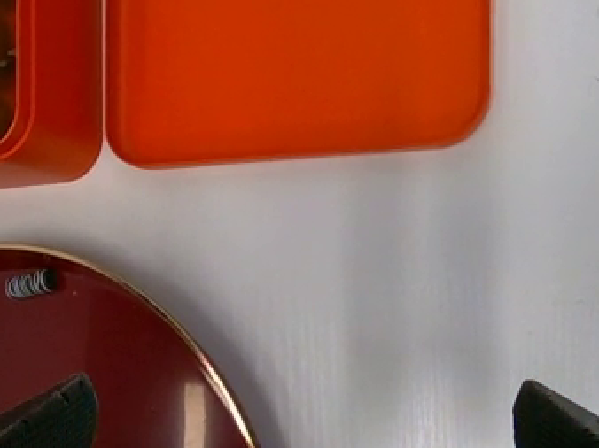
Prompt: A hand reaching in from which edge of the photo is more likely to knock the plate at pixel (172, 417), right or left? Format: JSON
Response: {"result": "left"}

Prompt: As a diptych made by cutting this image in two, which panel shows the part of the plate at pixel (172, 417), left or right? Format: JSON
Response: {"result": "left"}

